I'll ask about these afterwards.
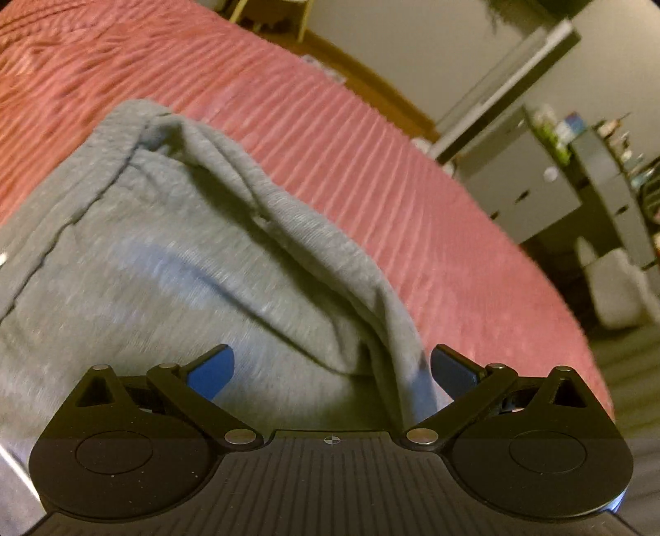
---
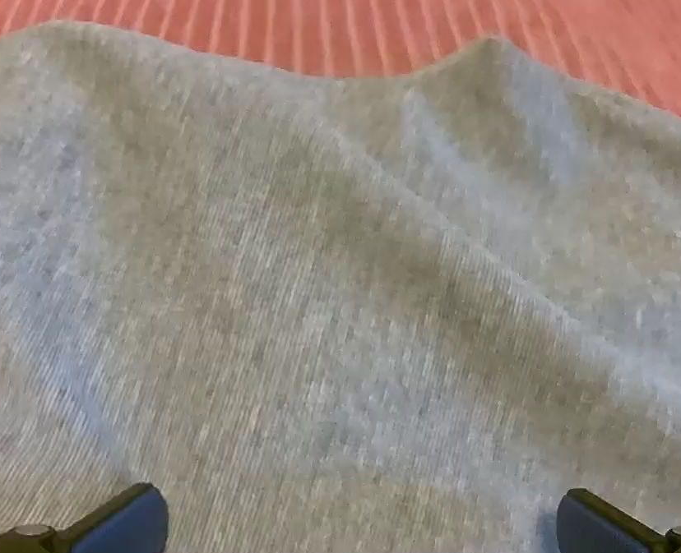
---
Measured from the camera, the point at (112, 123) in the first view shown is 16 cm away.
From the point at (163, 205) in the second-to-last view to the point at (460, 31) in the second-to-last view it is 172 cm.
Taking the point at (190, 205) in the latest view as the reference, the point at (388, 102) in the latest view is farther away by 4 cm.
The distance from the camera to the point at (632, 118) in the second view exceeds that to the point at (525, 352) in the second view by 8 cm.
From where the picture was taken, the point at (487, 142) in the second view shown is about 23 cm away.
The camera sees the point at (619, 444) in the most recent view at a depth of 16 cm.
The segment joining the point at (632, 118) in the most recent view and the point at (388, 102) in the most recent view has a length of 11 cm.
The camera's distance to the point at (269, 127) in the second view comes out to 20 cm.
